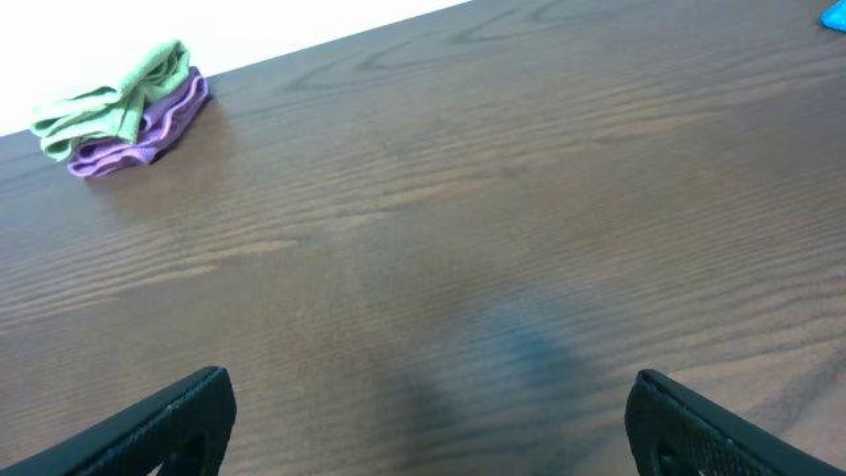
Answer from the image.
Relative to the jaws and in their own frame, the cloth seen at (95, 110) is 29.2 centimetres left, 0.9 centimetres up and 31.5 centimetres forward.
